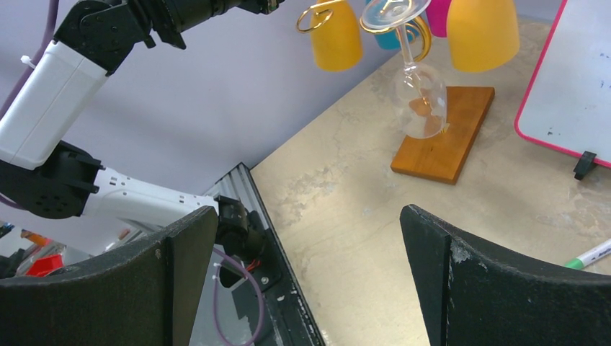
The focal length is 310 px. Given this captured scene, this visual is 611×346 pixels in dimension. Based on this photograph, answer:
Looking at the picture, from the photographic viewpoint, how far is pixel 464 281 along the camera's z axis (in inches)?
3.48

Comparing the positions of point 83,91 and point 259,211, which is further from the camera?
point 259,211

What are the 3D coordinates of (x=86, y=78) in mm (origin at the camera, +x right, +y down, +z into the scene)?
(-249, -110, 343)

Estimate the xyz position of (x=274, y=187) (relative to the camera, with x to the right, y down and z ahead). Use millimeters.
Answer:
(-89, 23, 764)

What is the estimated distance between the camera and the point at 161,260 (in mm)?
95

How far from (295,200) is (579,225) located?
0.491 m

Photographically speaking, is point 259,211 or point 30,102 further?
point 259,211

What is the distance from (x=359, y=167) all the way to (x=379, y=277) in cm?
23.9

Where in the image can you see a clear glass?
(421,101)

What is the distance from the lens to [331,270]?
56.0cm

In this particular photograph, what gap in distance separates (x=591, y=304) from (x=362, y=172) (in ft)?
1.980

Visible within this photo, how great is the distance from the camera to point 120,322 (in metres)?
0.074

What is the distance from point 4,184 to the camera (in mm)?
379

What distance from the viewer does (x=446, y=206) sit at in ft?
1.701

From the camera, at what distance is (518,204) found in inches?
18.25

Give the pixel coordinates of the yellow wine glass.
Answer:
[335,37]

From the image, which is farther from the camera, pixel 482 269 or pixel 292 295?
pixel 292 295

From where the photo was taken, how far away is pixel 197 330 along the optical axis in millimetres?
630

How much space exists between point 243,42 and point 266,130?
23.1cm
